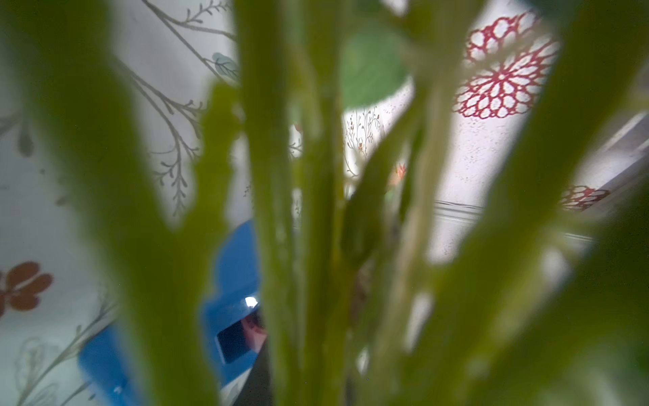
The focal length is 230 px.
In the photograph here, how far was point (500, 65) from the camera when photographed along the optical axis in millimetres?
318

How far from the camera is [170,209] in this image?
0.102 meters

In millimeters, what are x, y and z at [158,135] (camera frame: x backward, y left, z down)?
(-92, 61, -25)

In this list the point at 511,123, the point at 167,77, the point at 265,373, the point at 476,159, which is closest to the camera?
the point at 265,373

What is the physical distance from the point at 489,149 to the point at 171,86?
1.806 feet

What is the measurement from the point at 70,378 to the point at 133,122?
0.291ft

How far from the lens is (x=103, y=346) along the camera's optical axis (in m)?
0.086

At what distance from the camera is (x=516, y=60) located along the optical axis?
0.305 meters

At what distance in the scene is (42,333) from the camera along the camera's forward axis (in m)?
0.073

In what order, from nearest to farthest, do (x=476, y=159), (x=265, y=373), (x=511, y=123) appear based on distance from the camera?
(x=265, y=373) < (x=511, y=123) < (x=476, y=159)

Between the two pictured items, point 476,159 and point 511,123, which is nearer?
point 511,123

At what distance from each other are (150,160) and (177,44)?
0.046 metres

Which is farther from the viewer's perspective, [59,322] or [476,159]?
[476,159]

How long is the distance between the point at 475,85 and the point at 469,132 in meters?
0.103

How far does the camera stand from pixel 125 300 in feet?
0.298

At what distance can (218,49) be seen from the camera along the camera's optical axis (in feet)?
0.359

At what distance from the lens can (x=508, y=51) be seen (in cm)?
30.0

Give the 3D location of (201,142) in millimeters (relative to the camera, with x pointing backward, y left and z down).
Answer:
(-109, 51, -26)

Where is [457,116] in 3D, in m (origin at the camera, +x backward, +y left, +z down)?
(-0.409, -0.269, -0.144)

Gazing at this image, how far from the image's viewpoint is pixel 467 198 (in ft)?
2.029

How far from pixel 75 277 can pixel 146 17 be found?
91mm

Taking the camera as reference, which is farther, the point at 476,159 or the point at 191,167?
the point at 476,159

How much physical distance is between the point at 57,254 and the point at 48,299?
1.4 cm
